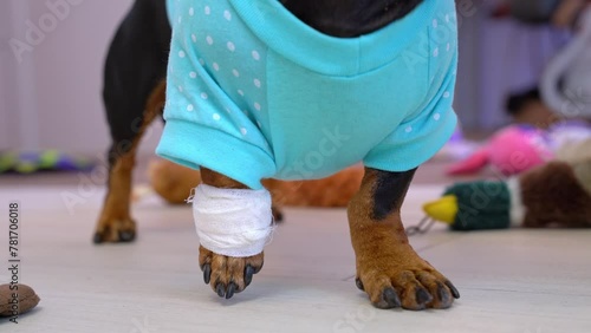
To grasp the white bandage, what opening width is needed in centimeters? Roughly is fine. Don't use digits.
five centimetres
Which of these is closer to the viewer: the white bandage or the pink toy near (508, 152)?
the white bandage
